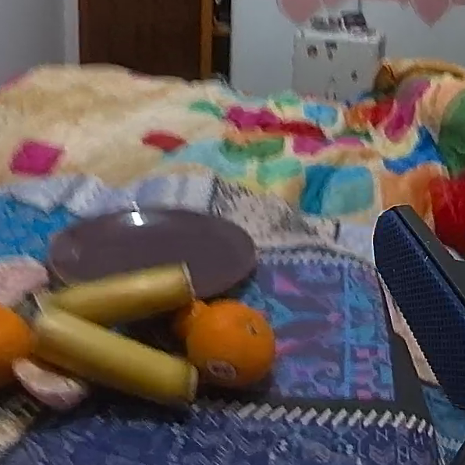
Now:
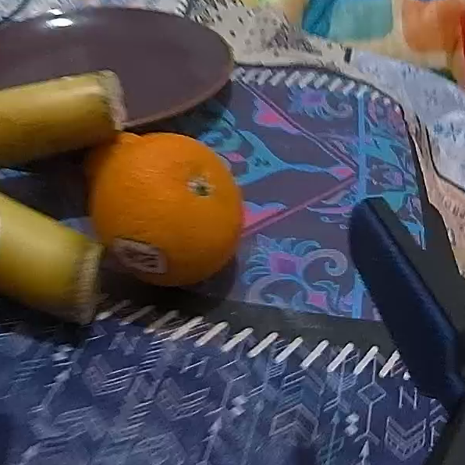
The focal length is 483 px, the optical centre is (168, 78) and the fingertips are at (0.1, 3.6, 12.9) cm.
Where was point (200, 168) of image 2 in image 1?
[251, 319]
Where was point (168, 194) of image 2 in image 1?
[236, 334]
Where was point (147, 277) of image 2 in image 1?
[223, 382]
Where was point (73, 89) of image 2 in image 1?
[166, 275]
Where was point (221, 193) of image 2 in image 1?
[264, 333]
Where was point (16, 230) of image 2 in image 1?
[148, 361]
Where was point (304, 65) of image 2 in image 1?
[304, 246]
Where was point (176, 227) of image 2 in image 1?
[242, 352]
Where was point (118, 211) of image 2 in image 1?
[208, 345]
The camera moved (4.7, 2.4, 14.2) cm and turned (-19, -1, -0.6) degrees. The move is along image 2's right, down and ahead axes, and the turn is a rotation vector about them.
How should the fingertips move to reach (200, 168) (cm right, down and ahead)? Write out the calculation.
Same point in image 1: (251, 319)
Lens distortion: too large to triangulate
Estimated depth ≈ 18.4 cm
Right of the camera = (x − centre x) × depth / focal length = (200 − 168) × 18.4 / 483 = 1.2 cm
Down from the camera = (y − centre y) × depth / focal length = (168 − 78) × 18.4 / 483 = 3.4 cm
Offset = (right, down, depth) − fingertips = (1.2, 3.4, 18.4) − (0.1, 3.6, 12.9) = (1.1, -0.2, 5.5) cm
Is that point where the fingertips would close? no
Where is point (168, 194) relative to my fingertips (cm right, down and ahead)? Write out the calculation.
Same point in image 1: (236, 334)
Lens distortion: too large to triangulate
Estimated depth ≈ 17.1 cm
Right of the camera = (x − centre x) × depth / focal length = (168 − 168) × 17.1 / 483 = 0.0 cm
Down from the camera = (y − centre y) × depth / focal length = (194 − 78) × 17.1 / 483 = 4.1 cm
Offset = (right, down, depth) − fingertips = (0.0, 4.1, 17.1) − (0.1, 3.6, 12.9) = (-0.1, 0.5, 4.2) cm
Is that point where the fingertips would close? no
